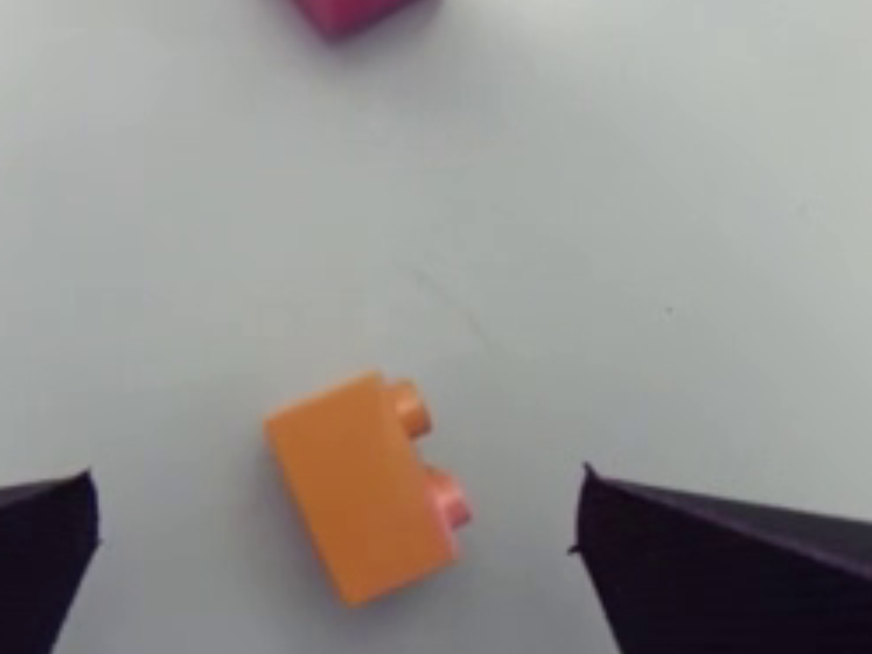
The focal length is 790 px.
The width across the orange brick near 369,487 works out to 2.0 cm.
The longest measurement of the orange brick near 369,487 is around 3.2 cm.
